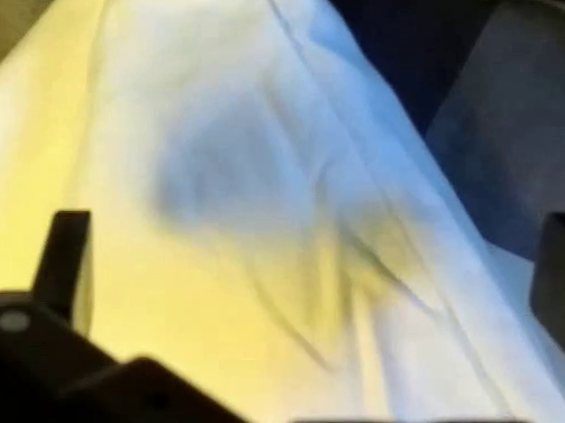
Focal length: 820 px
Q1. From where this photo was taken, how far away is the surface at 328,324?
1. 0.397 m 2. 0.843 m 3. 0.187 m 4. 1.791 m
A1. 3

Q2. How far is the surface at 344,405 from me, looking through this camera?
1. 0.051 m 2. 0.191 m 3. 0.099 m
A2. 2

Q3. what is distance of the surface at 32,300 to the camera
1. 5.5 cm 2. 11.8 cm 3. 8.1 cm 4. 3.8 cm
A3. 2

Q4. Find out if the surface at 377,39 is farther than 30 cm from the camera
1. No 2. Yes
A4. 1

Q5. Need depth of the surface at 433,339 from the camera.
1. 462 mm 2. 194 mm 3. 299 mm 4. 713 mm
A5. 2

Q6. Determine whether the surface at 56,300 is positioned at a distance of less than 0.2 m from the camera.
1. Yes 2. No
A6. 1

